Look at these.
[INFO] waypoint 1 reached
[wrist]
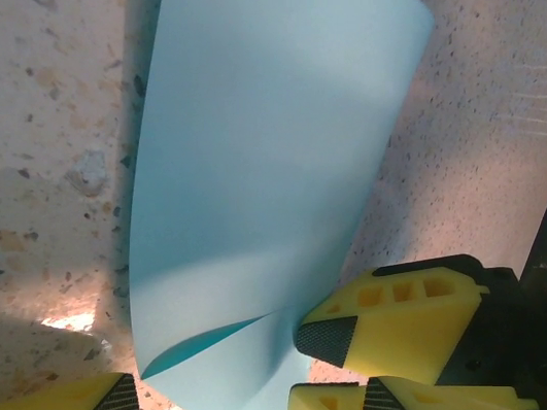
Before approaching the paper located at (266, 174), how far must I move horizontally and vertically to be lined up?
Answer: 0.4cm to the right and 4.0cm up, then it's aligned.
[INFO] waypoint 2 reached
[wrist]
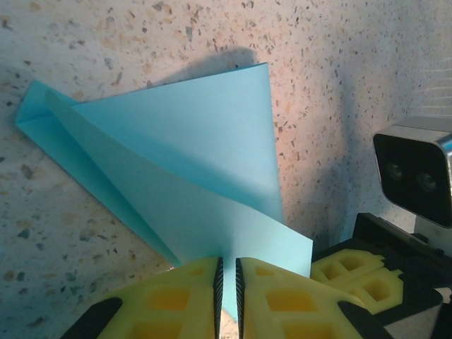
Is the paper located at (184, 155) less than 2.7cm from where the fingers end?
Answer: Nope.
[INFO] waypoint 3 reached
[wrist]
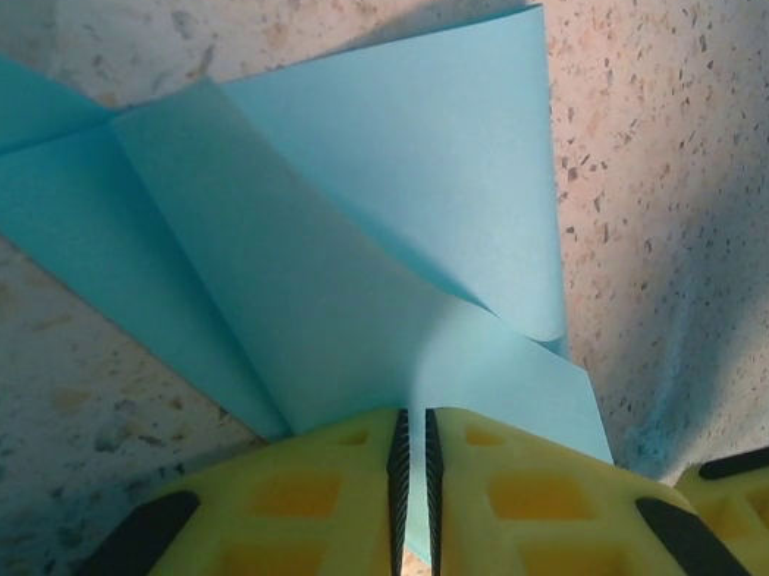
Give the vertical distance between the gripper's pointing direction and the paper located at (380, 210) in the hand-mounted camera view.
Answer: Should be 3.7cm up.
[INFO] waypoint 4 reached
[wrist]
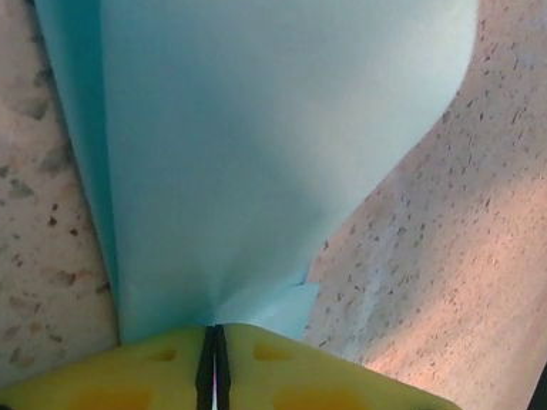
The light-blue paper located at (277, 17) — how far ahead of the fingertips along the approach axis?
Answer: 1.4cm in the pointing direction.
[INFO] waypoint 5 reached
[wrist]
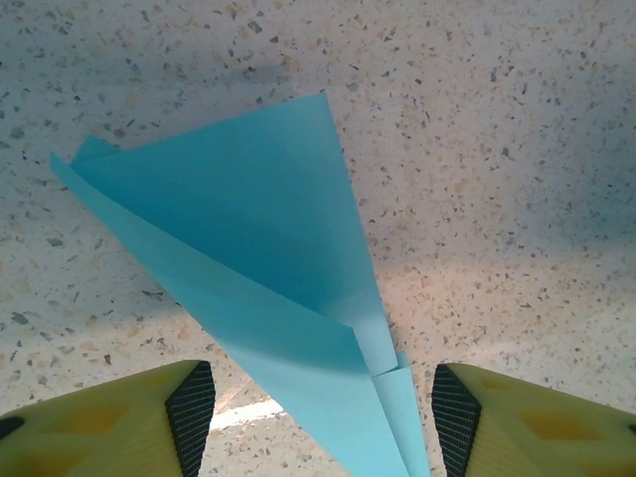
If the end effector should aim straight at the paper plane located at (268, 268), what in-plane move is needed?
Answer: Move the gripper 2.0cm to the left and 0.1cm up.
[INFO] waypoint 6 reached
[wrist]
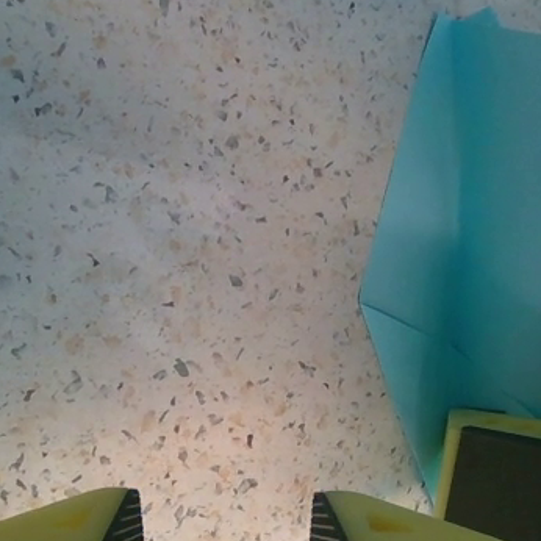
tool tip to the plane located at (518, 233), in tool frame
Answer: I'd say 8.9cm to the right, 0.5cm up and 10.9cm forward.
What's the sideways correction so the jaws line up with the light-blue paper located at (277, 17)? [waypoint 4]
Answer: Should be 0.9cm to the right.
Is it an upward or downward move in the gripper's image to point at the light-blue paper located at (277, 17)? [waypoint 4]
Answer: The answer is up.
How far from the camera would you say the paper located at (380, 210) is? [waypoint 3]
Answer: I'd say 8.2cm.
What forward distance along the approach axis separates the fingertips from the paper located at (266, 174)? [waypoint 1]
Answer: 4.1cm.
